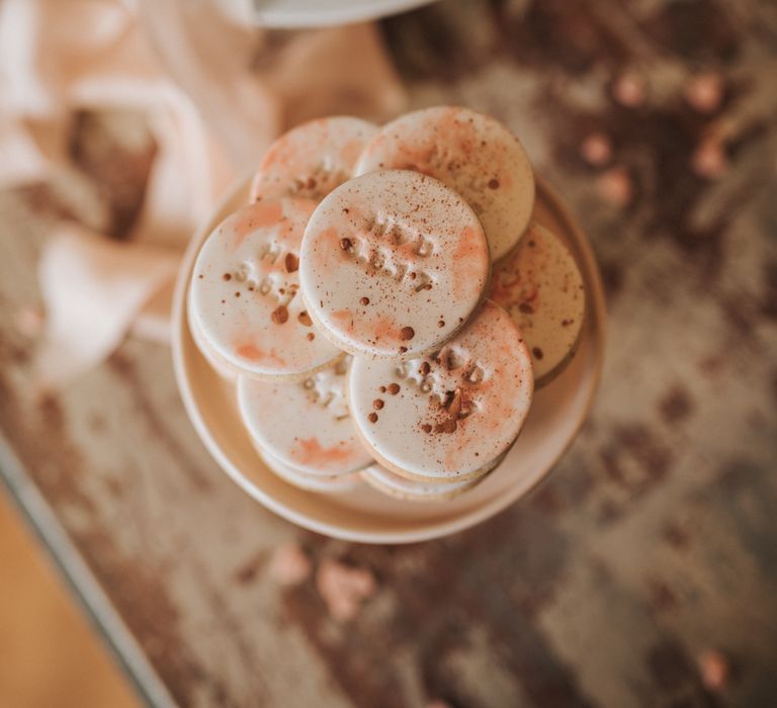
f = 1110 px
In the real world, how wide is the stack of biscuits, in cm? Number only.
13.0
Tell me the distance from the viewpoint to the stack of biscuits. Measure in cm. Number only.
33.9
